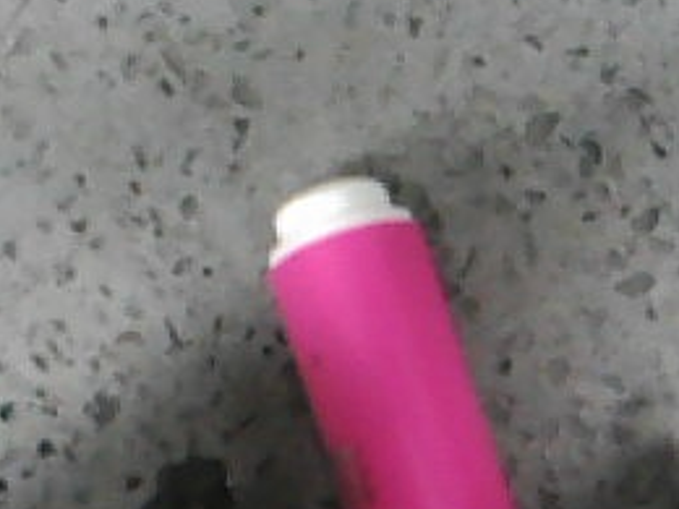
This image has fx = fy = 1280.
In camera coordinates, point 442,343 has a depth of 11.8 centimeters.
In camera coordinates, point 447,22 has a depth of 13.6 centimeters.
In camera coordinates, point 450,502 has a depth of 11.4 centimeters.
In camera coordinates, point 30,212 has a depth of 13.4 centimeters.
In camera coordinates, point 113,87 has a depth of 13.6 centimeters.
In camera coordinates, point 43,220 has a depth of 13.4 centimeters.
